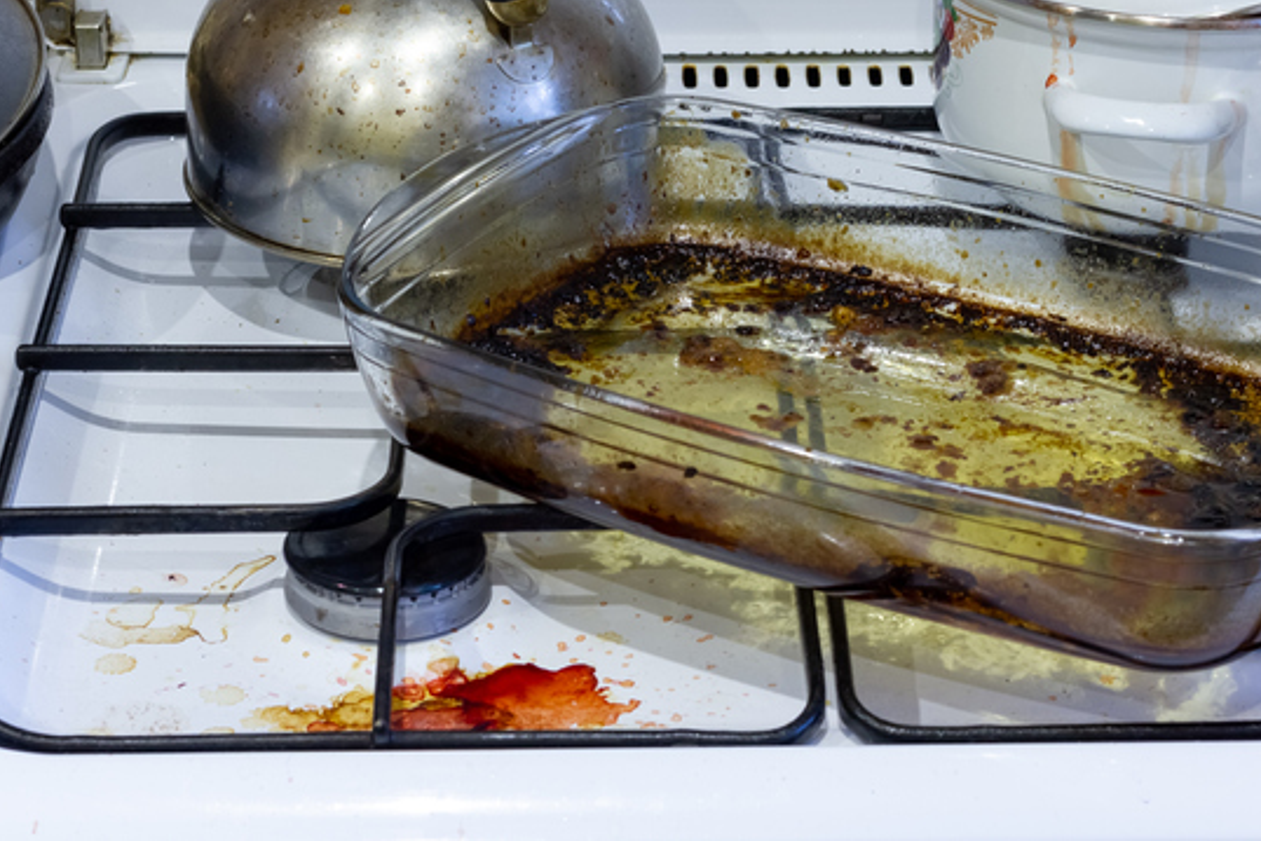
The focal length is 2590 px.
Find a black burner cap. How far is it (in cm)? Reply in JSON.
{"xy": [357, 577], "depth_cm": 93.3}
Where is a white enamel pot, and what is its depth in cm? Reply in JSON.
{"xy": [1168, 71], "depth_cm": 98.7}
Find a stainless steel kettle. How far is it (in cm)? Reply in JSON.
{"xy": [387, 24], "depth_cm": 102.0}
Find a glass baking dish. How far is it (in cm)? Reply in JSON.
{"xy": [952, 258], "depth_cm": 104.3}
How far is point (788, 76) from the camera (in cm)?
120.1
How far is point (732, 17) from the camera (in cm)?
121.3
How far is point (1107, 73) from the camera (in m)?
1.00
